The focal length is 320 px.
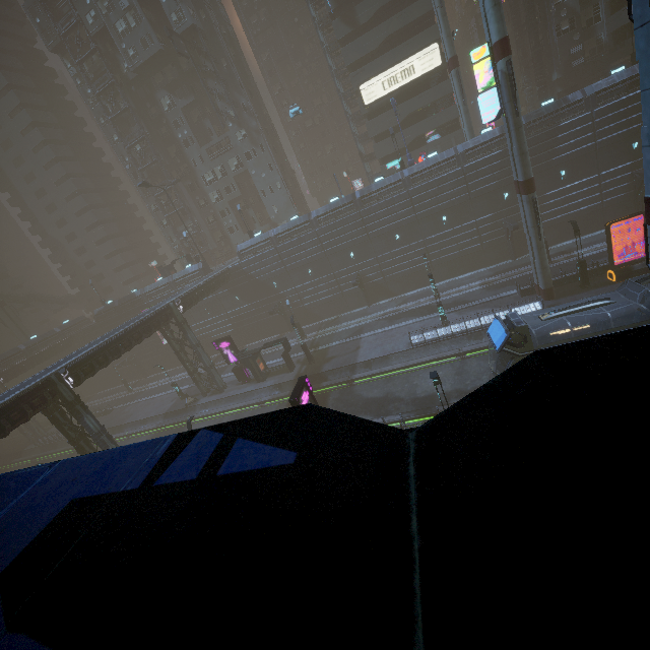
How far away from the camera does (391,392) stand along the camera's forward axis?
1063 inches

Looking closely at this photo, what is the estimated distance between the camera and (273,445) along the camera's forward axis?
1348 millimetres

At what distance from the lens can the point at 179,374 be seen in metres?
52.0

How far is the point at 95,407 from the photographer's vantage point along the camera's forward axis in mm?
54500

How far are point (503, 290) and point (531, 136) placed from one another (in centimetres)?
1626

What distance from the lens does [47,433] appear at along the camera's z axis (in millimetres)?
50906

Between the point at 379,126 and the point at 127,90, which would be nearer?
the point at 379,126

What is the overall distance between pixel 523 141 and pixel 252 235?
110ft

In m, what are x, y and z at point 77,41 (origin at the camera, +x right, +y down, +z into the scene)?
(-36.50, -41.90, 47.97)

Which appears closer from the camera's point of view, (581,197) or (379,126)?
(581,197)

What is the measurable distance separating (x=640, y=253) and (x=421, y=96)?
3142 cm

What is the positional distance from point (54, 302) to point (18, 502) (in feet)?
287

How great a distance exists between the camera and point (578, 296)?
2634 centimetres

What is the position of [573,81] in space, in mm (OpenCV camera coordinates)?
(30539, -29914, 39969)

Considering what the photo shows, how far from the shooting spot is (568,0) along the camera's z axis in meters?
36.0

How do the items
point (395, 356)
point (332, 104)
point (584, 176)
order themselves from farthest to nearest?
point (332, 104) → point (584, 176) → point (395, 356)

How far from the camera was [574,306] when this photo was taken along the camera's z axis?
1767cm

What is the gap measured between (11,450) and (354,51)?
78.7 m

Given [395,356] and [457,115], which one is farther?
[457,115]

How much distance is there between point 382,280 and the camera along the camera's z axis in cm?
4253

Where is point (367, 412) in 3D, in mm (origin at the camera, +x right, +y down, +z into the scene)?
(3366, 7015, 25953)

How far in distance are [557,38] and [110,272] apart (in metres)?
80.8

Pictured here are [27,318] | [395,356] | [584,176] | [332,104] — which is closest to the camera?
[395,356]
